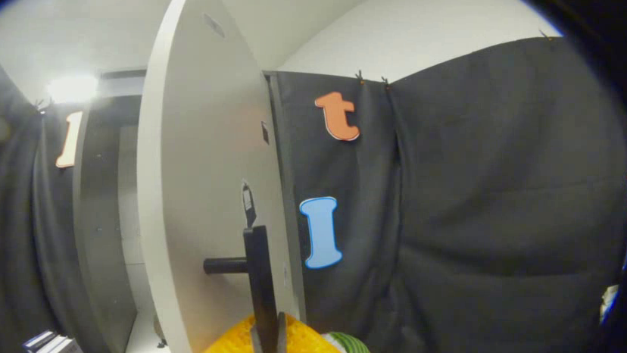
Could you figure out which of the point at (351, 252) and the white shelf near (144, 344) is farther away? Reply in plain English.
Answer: The point at (351, 252) is deeper.
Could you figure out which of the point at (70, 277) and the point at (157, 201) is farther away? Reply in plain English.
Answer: The point at (70, 277) is deeper.
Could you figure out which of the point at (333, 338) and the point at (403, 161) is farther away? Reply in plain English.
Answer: The point at (403, 161) is deeper.
